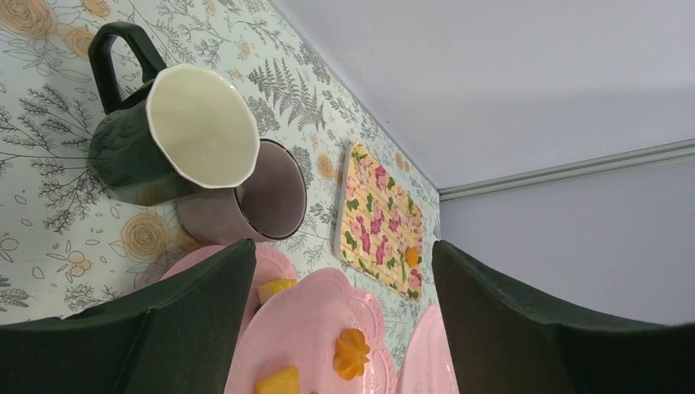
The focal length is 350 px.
- the orange sweet at x=351, y=359 z-depth: 12 in
